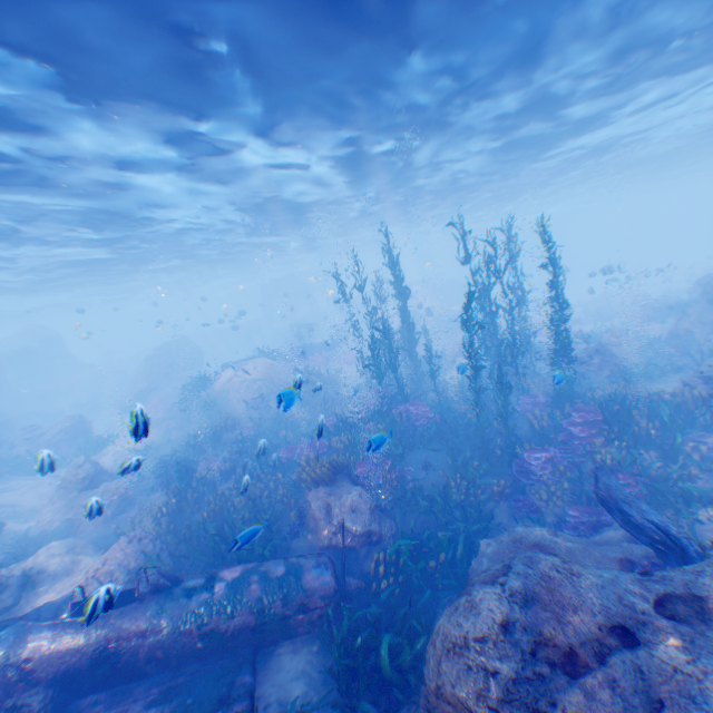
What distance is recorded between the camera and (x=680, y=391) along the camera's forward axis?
39.8 ft

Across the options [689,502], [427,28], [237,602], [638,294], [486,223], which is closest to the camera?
[237,602]

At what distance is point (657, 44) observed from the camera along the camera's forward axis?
12.7 m

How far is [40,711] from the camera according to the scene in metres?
5.49

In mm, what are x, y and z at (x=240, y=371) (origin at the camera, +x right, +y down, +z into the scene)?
(-7419, 958, 22719)

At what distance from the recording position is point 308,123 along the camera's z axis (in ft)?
42.9

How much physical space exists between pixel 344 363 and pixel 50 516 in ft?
66.2

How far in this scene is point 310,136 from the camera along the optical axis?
1412 cm

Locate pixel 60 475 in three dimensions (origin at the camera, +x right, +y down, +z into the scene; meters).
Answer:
(-14.95, 6.00, 18.02)

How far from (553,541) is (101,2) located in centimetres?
1376

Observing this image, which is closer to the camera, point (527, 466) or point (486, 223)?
point (527, 466)

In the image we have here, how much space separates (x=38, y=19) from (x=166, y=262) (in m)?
27.5

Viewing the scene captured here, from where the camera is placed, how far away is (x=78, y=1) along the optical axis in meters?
6.79

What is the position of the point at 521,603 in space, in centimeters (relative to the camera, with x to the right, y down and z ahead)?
(220, 329, 475)

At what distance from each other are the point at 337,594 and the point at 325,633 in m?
0.67

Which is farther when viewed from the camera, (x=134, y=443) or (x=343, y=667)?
(x=134, y=443)

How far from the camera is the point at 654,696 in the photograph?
386 cm

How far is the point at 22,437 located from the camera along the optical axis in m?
20.6

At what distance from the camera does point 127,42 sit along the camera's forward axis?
26.1 ft

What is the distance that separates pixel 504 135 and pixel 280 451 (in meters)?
19.1

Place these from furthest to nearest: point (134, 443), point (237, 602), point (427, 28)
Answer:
1. point (134, 443)
2. point (427, 28)
3. point (237, 602)

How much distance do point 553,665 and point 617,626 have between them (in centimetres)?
97

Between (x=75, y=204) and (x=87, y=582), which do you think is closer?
(x=87, y=582)
